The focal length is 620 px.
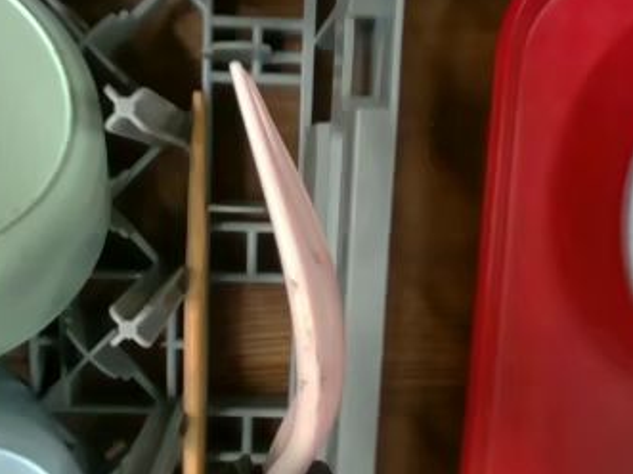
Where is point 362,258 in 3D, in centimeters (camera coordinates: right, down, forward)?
(1.0, 0.5, 14.4)

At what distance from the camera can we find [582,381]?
0.845 feet

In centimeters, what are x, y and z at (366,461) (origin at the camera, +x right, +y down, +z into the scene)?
(1.2, 5.5, 15.1)

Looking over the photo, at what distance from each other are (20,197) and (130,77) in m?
0.10

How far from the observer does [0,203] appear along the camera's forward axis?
137 mm

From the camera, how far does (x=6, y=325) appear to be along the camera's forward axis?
0.15 meters

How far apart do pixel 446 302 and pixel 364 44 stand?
125 millimetres

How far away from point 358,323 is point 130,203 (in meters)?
0.12

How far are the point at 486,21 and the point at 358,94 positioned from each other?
0.354 feet

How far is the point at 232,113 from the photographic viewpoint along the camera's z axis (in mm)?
229

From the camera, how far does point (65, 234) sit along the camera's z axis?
0.15 m

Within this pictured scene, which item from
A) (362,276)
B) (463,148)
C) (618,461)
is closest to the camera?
(362,276)

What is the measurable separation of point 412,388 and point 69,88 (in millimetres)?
172

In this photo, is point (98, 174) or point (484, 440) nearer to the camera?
point (98, 174)

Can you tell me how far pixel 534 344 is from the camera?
254 millimetres

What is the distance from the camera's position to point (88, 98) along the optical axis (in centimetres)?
15.8

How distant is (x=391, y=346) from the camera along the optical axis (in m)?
0.25

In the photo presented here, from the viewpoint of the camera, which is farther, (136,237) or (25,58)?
(136,237)

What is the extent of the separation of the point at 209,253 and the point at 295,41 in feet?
0.27

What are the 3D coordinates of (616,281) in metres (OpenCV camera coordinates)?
(0.120, 0.018, 0.254)

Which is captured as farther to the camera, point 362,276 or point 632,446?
point 632,446

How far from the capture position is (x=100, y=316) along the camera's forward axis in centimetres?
22.6

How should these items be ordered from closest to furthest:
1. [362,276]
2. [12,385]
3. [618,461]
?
[362,276], [12,385], [618,461]
